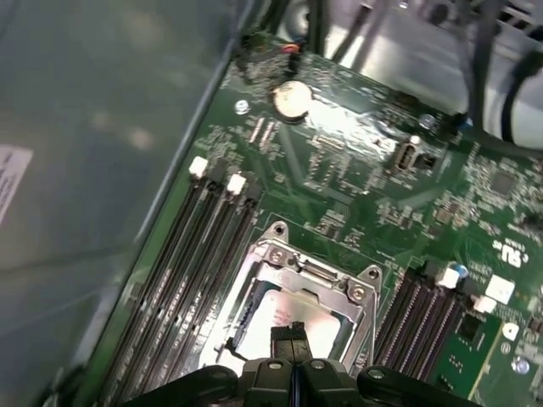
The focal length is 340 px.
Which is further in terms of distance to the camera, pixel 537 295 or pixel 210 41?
pixel 537 295

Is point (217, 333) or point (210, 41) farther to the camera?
point (217, 333)

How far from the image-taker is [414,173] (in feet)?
0.597

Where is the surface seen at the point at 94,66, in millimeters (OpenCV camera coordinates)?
(-46, -37, 88)

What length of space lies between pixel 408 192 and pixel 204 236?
0.368ft

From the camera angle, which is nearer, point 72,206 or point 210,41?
point 72,206

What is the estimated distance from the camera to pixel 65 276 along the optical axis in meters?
0.123

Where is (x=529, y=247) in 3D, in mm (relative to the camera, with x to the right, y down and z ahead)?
(141, 22, 181)

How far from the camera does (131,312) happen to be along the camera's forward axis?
0.590 ft

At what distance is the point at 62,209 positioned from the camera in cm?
10.3

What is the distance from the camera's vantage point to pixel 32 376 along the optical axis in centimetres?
13.7

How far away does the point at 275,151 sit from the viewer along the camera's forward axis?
0.183 meters

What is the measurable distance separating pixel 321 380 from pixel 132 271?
122 millimetres

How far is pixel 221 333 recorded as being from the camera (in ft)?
0.586

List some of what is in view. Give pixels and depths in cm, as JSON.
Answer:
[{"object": "coin battery", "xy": [292, 100], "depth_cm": 17.8}, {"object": "cpu cover", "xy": [298, 262], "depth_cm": 17.6}, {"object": "green motherboard", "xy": [357, 170], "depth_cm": 18.3}]

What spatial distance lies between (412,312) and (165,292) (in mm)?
132

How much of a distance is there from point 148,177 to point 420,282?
144 mm

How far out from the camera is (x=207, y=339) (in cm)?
17.9
